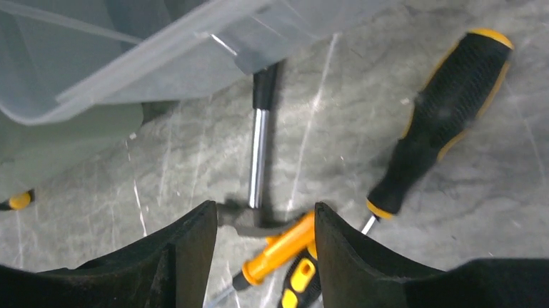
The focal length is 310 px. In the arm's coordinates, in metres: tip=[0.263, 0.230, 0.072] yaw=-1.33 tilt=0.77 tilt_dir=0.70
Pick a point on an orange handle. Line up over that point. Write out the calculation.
Orange handle: at (286, 246)
Spot straight below the gripper: (305, 181)
Offset right in the picture: about -0.007 m
Offset up in the picture: about -0.041 m
Picture right, in the arm's axes = (cos(yaw), sin(yaw)) = (cos(-1.33), sin(-1.33)) = (0.238, -0.971)
Picture up, in the arm's axes = (-sin(yaw), cos(yaw)) = (0.971, 0.238)
Move = offset right * picture right + offset up * picture up = -0.007 * (0.238, -0.971) + (-0.041) * (0.971, 0.238) = (-0.041, -0.003) m
Goal = tip + move = (0.263, 0.230) + (-0.041, -0.003) = (0.222, 0.227) m
Distance to move = sqrt((-0.041)^2 + (-0.003)^2) = 0.041 m
Lined up before moving (within 0.02 m)? 0.041 >= 0.02, so no
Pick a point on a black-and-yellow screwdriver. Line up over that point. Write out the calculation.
Black-and-yellow screwdriver: at (454, 98)
Spot straight below the gripper: (305, 181)
Offset right in the picture: about 0.080 m
Offset up in the picture: about 0.052 m
Picture right, in the arm's axes = (cos(yaw), sin(yaw)) = (cos(-1.33), sin(-1.33)) = (0.238, -0.971)
Picture up, in the arm's axes = (-sin(yaw), cos(yaw)) = (0.971, 0.238)
Move = offset right * picture right + offset up * picture up = 0.080 * (0.238, -0.971) + 0.052 * (0.971, 0.238) = (0.070, -0.065) m
Goal = tip + move = (0.263, 0.230) + (0.070, -0.065) = (0.333, 0.165) m
Distance to move = sqrt(0.070^2 + (-0.065)^2) = 0.096 m
Lined up before moving (within 0.02 m)? 0.096 >= 0.02, so no
